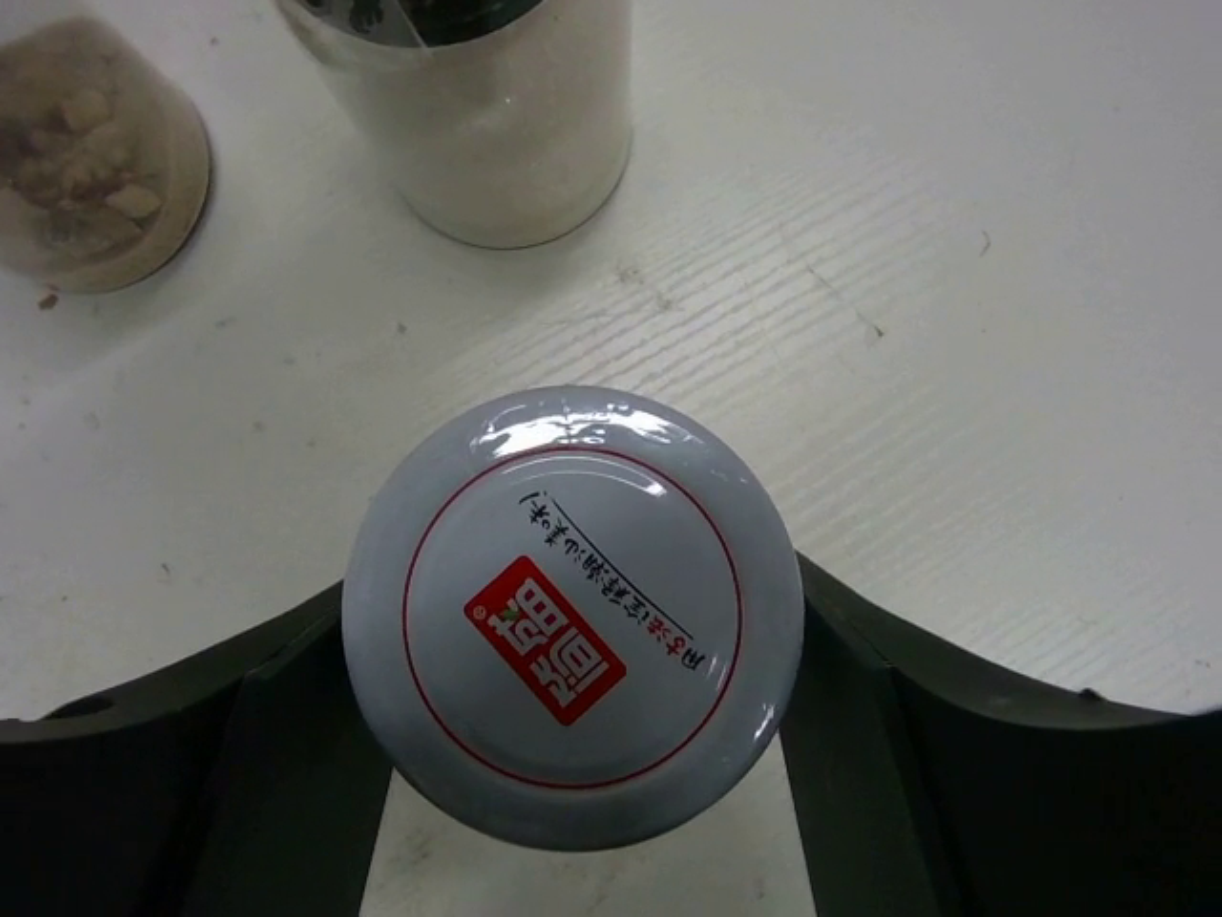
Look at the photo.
- the red-marked white lid near [575, 591] - width: 0.06 metres
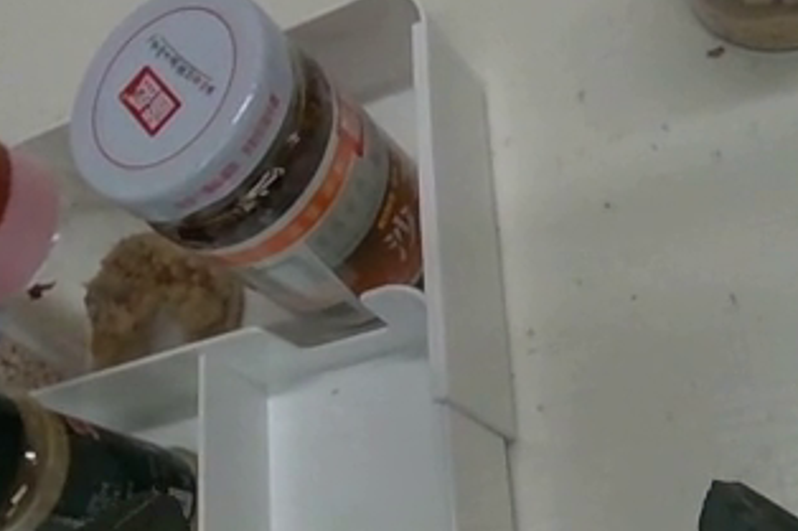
- the white printed lid near [184, 95] - width: 0.06 metres
